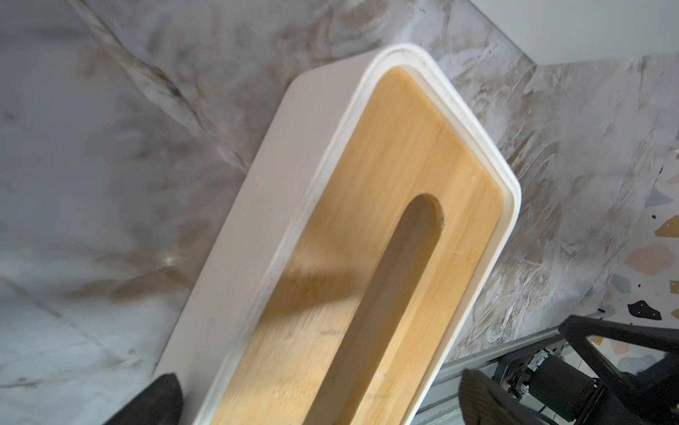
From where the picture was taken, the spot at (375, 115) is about 0.094 metres away.
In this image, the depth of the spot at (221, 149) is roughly 0.121 metres.
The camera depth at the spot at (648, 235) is 0.567 metres.
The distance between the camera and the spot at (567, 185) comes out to 0.331 metres.
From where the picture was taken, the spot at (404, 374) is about 0.134 metres away.
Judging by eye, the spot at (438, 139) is 0.111 metres from the camera.
